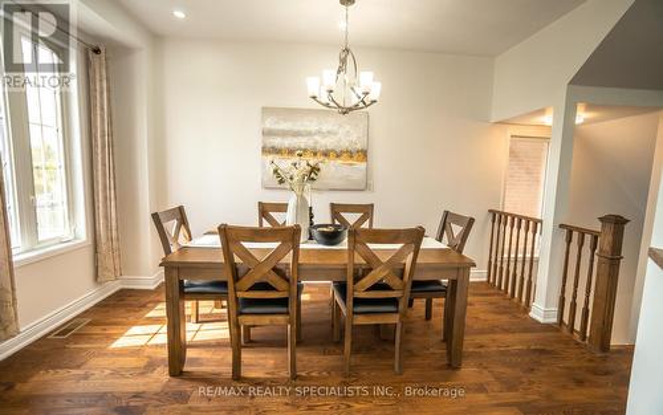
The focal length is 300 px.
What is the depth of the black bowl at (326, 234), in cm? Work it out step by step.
Opposite edges: (310, 233), (346, 233)
Real size ≈ 27.1 cm
Size in pixels = 346 - 310 = 36 px
Distance = focal length * real size / size in pixels = 300 * 27.1 / 36 = 225.8 cm
